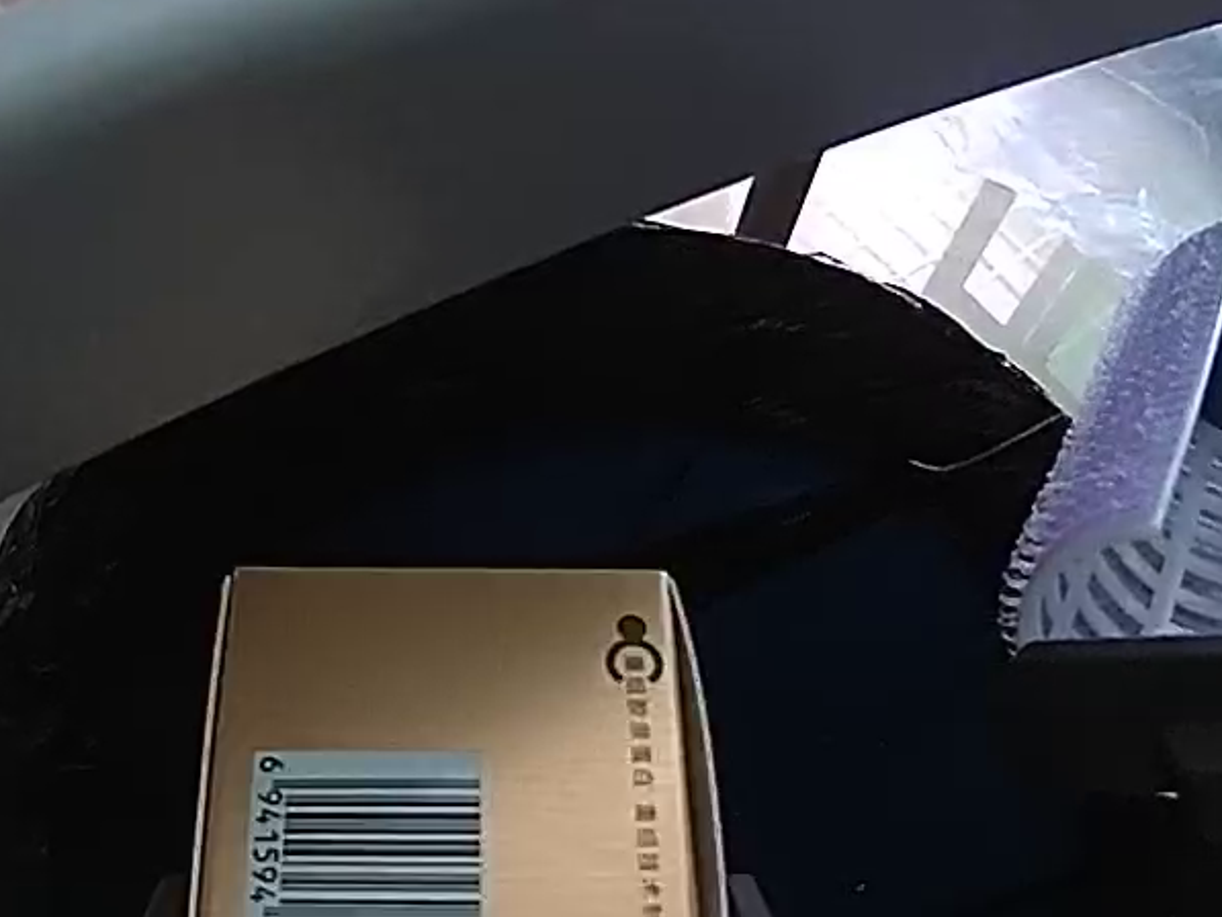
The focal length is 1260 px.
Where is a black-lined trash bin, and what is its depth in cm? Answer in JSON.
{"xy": [752, 422], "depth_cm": 25.2}
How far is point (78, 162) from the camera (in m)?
0.07
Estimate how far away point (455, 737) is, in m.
0.11
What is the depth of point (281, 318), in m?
0.10
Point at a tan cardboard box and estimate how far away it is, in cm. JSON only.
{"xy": [457, 893], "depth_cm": 10.3}
